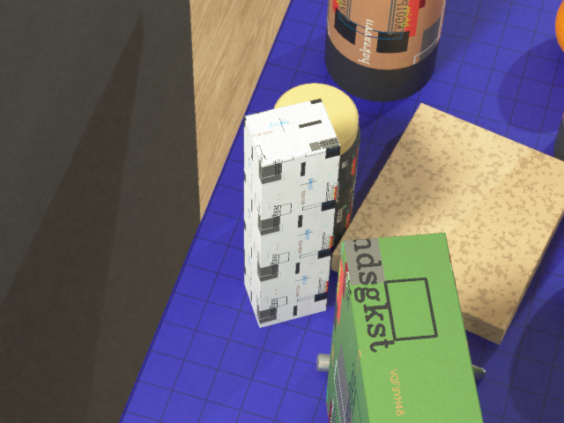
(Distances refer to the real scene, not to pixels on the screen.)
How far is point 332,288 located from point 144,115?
53.4cm

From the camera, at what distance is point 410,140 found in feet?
3.56

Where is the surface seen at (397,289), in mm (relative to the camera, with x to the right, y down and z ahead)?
(64, 43, 805)

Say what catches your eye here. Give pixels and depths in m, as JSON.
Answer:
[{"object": "box", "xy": [289, 210], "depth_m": 0.906}]

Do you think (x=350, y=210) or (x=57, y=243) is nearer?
(x=350, y=210)

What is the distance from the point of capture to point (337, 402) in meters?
0.92

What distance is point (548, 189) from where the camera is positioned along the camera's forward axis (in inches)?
41.88

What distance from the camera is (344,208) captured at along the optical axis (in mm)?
1021

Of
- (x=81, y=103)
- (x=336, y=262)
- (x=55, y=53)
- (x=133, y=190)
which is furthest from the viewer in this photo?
(x=133, y=190)

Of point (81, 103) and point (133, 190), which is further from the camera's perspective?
point (133, 190)

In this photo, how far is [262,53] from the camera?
2.35 meters

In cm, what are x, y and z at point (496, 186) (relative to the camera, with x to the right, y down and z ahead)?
(15.6, -1.8, 106.5)

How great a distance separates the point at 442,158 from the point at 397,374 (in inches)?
13.04

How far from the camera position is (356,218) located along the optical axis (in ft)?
3.44

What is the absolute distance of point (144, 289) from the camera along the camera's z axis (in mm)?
1724

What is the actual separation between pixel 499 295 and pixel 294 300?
0.466ft

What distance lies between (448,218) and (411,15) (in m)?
0.15

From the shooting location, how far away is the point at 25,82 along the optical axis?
1.14 metres
